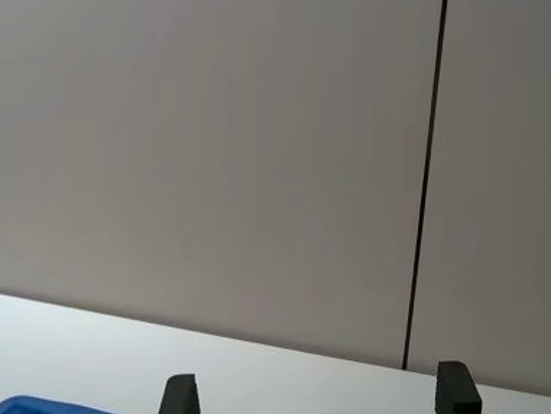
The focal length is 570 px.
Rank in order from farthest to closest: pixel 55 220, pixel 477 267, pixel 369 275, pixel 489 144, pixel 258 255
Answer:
1. pixel 55 220
2. pixel 258 255
3. pixel 369 275
4. pixel 477 267
5. pixel 489 144

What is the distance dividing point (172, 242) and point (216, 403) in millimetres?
177

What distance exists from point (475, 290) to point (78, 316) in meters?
0.427

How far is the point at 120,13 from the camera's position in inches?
21.42

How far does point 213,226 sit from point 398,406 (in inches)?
9.80

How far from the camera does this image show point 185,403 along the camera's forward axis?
159 mm

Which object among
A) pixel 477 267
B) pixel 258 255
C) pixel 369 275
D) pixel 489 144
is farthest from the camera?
pixel 258 255

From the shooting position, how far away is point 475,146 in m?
0.468

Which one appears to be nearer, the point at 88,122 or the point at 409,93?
the point at 409,93

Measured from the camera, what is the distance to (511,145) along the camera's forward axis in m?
0.457

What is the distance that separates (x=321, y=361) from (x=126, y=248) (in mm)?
242

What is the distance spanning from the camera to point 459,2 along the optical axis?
1.444 ft

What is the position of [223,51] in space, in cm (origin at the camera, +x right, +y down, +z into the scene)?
(-4.6, -13.9, 52.1)

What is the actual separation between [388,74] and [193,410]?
0.375 metres

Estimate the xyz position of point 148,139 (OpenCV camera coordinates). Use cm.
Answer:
(-12.6, -6.6, 57.7)

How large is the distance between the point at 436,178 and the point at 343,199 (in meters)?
0.085

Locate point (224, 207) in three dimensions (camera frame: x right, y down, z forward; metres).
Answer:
(-0.050, 0.001, 0.570)

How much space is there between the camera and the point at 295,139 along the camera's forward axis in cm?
52.2

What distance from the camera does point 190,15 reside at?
1.710 feet

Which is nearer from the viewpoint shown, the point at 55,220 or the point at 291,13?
the point at 291,13

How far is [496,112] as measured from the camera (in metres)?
0.453

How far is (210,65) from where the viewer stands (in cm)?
52.9
